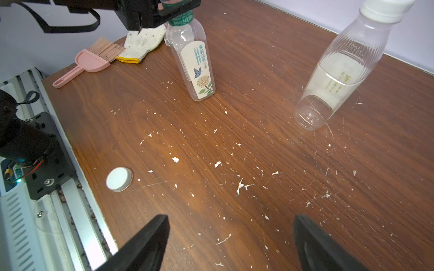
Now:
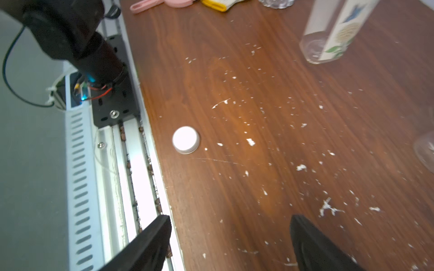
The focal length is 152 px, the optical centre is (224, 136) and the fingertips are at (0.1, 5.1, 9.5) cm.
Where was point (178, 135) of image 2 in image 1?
[111, 177]
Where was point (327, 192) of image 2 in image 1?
[240, 175]
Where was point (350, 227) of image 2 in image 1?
[260, 194]
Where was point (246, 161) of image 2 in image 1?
[174, 176]
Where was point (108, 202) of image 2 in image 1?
[55, 260]
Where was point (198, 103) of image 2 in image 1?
[127, 144]
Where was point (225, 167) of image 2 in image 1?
[157, 188]
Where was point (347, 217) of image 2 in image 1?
[257, 187]
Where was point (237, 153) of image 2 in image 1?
[166, 172]
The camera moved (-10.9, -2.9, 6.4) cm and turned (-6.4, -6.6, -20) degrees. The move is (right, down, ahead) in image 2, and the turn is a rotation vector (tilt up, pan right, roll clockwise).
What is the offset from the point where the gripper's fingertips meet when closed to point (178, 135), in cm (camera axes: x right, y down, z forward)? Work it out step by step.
In image 1: (111, 177)
Lens distortion: small
With the camera's turn undone = (111, 177) rotated by (6.4, 6.6, 20) degrees = (133, 123)
Parallax in x = 133 − 178 = -45 px
Pixels from centre = 133 − 224 = -91 px
Depth = (focal length × move right − pixels from centre × move ahead) / parallax = (152 × (-10.9) − (-91) × 6.4) / (-45) = (-1656.8 − (-582.4)) / (-45) = -1074.4 / (-45) = 23.9 cm
Right of the camera = (x − centre x) × depth / focal length = (178 − 224) × 23.9 / 152 = -7.2 cm
Down from the camera = (y − centre y) × depth / focal length = (135 − 136) × 23.9 / 152 = -0.2 cm
Offset = (right, down, depth) − fingertips = (-7.2, -0.2, 23.9) − (0.1, 5.1, 9.5) = (-7.3, -5.3, 14.4) cm
Between the fingers? no
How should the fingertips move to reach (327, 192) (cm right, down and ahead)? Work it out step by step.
In image 1: (240, 175)
Lens distortion: small
With the camera's turn undone = (240, 175) rotated by (6.4, 6.6, 20) degrees = (246, 164)
Parallax in x = 246 − 327 = -81 px
Pixels from centre = 246 − 224 = 22 px
Depth = (focal length × move right − pixels from centre × move ahead) / parallax = (152 × (-10.9) − 22 × 6.4) / (-81) = (-1656.8 − 140.8) / (-81) = -1797.6 / (-81) = 22.2 cm
Right of the camera ≈ 15.0 cm
Down from the camera ≈ 7.7 cm
Offset = (right, down, depth) − fingertips = (15.0, 7.7, 22.2) − (0.1, 5.1, 9.5) = (14.9, 2.6, 12.7) cm
Between the fingers? no
